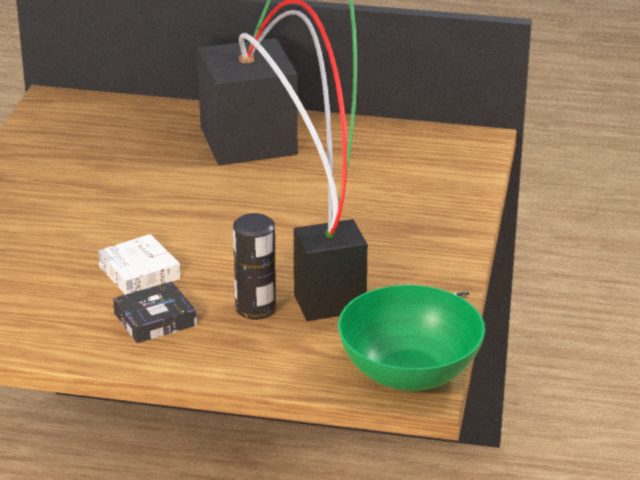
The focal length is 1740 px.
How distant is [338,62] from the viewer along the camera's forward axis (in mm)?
2663

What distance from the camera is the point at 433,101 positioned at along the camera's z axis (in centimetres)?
266.8

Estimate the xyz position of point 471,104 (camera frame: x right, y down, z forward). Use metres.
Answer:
(0.231, -0.207, 2.659)

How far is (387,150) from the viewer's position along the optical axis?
2613mm

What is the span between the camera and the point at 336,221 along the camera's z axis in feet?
7.159

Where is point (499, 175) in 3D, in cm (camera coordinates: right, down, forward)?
(26.3, -9.4, 255.1)

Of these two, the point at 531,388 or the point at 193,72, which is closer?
the point at 193,72

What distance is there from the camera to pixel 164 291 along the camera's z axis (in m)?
2.250

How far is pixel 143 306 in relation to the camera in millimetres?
2221

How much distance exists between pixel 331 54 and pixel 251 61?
0.319 m

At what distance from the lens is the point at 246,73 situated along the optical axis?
2.523 metres

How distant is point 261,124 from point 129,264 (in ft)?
1.192

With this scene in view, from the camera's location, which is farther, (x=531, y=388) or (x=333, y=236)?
(x=531, y=388)

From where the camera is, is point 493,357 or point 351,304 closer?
point 351,304

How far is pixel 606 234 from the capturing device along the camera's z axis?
141.03 inches

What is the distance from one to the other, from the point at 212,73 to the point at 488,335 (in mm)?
690

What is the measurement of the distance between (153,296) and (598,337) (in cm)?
127.8
